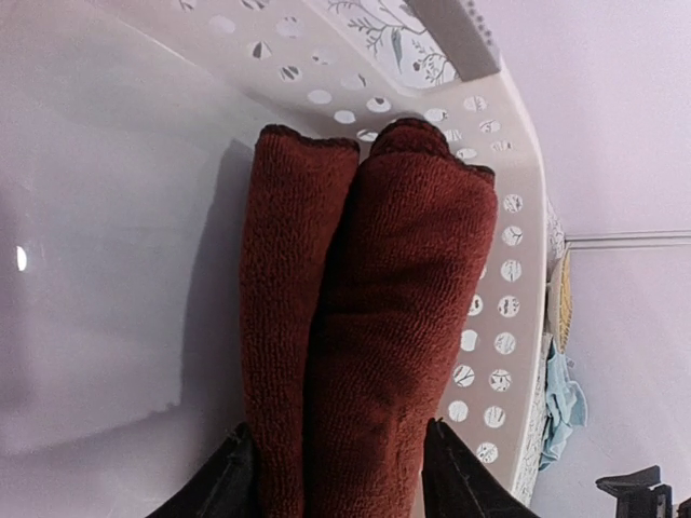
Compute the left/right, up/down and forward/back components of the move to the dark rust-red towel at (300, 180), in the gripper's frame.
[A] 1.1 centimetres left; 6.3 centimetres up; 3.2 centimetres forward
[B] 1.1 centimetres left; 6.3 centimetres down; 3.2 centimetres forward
A

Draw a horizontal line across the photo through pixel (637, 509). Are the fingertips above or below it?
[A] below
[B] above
B

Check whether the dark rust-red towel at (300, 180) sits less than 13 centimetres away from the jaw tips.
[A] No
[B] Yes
B

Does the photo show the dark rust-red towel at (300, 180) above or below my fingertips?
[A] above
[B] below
A

